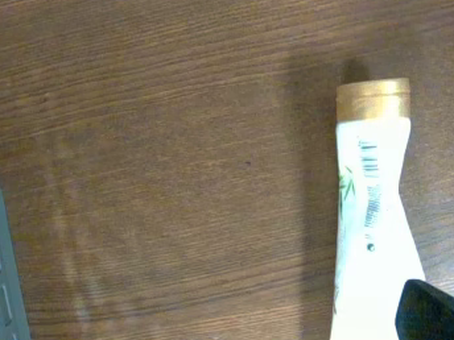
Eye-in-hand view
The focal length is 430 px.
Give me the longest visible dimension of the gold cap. Roughly 1.9 in.
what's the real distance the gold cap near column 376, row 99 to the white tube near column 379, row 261 They're about 4.4 in apart.
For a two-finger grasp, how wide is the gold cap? The gold cap: about 1.0 in.
